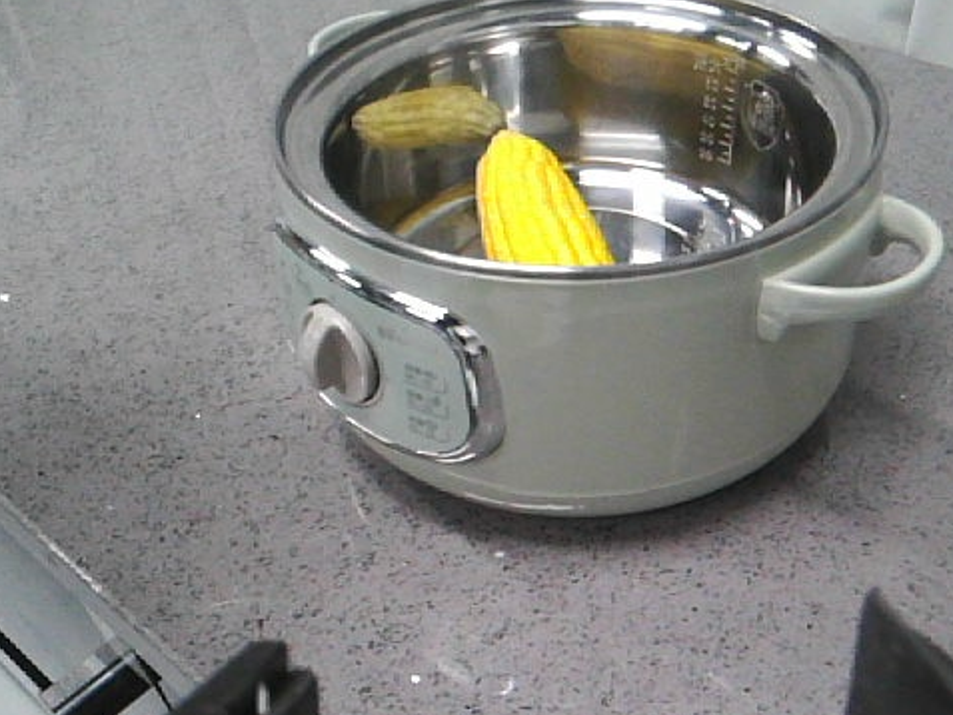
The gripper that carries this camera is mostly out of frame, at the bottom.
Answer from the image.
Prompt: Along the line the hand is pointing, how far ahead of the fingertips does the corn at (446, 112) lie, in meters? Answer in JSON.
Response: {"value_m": 0.379}

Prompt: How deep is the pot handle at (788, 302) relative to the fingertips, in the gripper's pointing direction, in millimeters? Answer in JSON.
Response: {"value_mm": 219}

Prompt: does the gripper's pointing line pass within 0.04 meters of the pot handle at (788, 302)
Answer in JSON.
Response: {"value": false}

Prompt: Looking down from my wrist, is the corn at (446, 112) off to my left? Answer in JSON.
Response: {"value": true}

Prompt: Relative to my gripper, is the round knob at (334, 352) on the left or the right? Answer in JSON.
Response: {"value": "left"}

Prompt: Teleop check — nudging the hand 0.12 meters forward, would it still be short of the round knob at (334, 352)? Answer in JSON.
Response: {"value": true}

